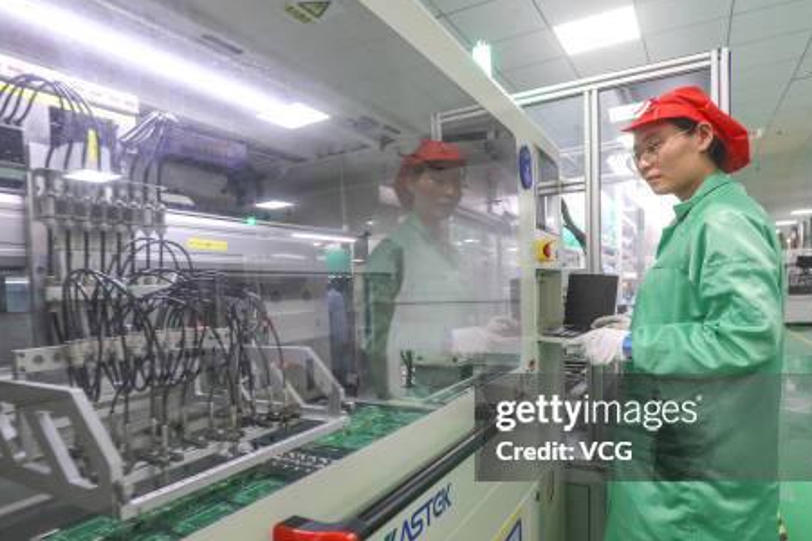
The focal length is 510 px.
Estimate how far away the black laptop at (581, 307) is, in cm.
197.1
